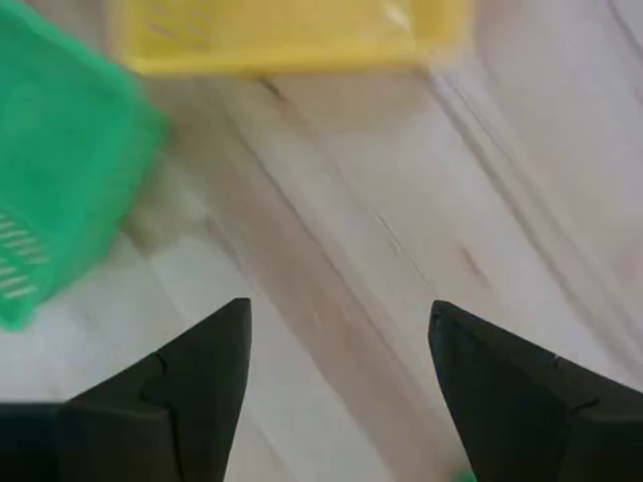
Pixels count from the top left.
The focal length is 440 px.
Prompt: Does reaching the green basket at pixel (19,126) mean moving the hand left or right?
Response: left

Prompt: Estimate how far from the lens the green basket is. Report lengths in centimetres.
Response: 22.4

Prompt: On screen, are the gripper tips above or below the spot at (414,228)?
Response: below

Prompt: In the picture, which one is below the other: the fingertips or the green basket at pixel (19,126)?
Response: the fingertips

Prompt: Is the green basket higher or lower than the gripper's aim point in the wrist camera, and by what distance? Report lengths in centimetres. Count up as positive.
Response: +3.4

